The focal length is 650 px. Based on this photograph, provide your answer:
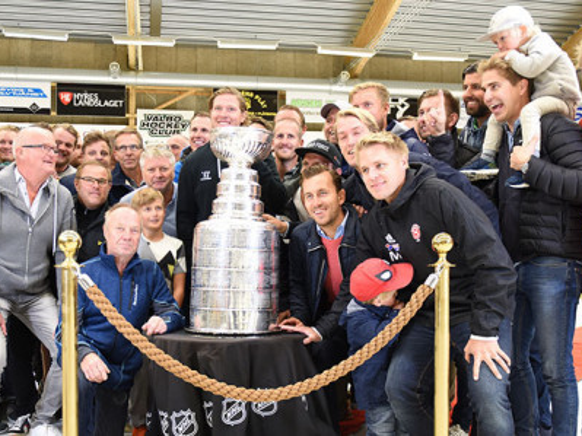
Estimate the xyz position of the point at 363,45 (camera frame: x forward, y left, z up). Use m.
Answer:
(13.03, -1.44, 3.42)

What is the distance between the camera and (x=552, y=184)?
113 inches

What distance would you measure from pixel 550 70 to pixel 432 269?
1.20m

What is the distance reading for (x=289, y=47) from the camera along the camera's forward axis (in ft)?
45.1

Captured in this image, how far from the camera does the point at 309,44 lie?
1323 centimetres

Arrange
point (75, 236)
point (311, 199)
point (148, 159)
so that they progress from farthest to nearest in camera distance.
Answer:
point (148, 159) → point (311, 199) → point (75, 236)

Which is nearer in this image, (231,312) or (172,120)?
(231,312)

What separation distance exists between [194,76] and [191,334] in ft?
36.6

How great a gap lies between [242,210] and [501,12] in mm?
1692

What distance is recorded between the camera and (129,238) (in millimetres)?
3118

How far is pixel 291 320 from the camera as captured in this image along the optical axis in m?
3.13

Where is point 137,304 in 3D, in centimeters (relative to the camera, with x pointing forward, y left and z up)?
(316, 76, -43)

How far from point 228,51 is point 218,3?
2009 mm

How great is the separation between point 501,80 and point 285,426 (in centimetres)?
192

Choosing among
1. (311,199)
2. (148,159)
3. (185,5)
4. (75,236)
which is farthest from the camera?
(185,5)

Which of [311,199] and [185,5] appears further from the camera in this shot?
[185,5]

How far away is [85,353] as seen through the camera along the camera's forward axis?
2.98 metres

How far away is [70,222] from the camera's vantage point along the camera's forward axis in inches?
139

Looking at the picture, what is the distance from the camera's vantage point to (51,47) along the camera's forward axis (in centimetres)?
1342

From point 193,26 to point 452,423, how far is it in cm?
1098

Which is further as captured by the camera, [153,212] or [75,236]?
[153,212]

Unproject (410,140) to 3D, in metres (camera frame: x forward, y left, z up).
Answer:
(3.53, -0.64, 0.41)

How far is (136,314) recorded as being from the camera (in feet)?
10.4
